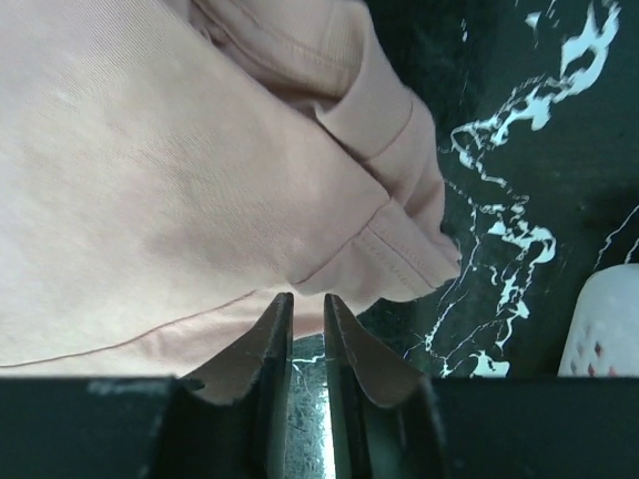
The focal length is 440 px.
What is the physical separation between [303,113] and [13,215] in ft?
0.354

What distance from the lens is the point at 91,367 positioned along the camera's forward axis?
190mm

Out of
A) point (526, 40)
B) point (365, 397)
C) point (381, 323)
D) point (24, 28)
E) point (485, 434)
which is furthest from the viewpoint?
point (381, 323)

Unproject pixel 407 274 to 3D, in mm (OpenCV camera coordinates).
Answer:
(32, 13, 160)

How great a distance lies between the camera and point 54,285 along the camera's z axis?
16.2 cm

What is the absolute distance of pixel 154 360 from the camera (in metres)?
0.190

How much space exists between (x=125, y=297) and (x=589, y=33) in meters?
0.190

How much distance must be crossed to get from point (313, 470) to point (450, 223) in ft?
0.519

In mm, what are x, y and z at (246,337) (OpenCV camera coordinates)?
(-17, 24, 104)

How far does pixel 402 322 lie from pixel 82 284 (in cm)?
13.2

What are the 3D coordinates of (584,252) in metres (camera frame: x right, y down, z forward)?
(0.109, 0.005, 0.180)

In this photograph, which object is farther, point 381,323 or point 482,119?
point 381,323

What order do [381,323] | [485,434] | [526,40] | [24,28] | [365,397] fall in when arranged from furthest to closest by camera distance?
[381,323]
[526,40]
[24,28]
[365,397]
[485,434]

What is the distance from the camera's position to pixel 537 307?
191 millimetres

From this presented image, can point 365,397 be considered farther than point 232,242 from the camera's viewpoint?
No

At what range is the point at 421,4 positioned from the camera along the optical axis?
141mm

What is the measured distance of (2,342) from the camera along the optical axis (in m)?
0.175

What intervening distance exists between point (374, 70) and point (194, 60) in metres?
0.052

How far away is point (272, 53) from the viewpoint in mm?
135

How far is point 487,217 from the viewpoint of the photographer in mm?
173

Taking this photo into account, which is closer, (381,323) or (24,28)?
(24,28)

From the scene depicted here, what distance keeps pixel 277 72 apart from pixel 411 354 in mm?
136

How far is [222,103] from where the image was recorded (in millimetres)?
133
